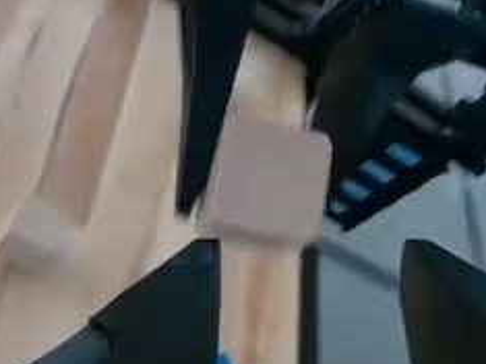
The breadth of the block at pixel (263, 203) is about 30 mm.
The distance between the camera and the block at pixel (263, 203) comes out to 177 mm.
